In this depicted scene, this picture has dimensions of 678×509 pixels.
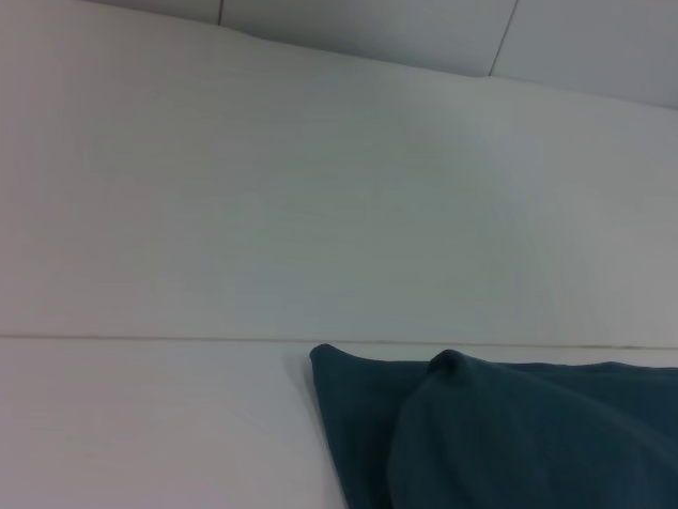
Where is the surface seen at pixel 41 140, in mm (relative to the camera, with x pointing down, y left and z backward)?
(-82, 214, -470)

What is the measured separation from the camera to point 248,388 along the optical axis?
31.5 cm

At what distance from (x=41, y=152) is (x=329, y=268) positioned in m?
0.219

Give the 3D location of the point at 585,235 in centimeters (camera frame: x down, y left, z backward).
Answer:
(-1.6, -20.9, -56.1)

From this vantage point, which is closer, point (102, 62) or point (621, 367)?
point (621, 367)

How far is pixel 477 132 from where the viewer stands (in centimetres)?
72.2

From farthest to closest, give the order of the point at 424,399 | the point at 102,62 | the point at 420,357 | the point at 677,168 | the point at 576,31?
the point at 576,31, the point at 677,168, the point at 102,62, the point at 420,357, the point at 424,399

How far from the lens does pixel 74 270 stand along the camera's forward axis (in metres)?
0.359

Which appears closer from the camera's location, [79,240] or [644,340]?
[79,240]

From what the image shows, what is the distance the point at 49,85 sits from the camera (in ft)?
1.814

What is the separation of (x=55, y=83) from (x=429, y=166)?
33.4cm

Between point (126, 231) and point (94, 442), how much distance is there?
16.4 cm

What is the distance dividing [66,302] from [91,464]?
10.5cm

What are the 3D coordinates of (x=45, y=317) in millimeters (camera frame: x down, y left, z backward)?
(31, 145, -323)

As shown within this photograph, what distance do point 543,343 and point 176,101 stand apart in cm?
38.1

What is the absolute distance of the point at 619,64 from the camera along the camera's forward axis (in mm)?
984

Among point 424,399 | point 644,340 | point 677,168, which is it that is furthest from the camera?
point 677,168

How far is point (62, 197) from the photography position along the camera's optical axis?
1.361ft

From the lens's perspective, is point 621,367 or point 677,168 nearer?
point 621,367

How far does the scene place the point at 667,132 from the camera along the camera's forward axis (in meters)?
0.925

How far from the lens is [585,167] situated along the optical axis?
0.710m

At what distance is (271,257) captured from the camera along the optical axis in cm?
41.7

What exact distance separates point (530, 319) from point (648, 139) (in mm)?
554
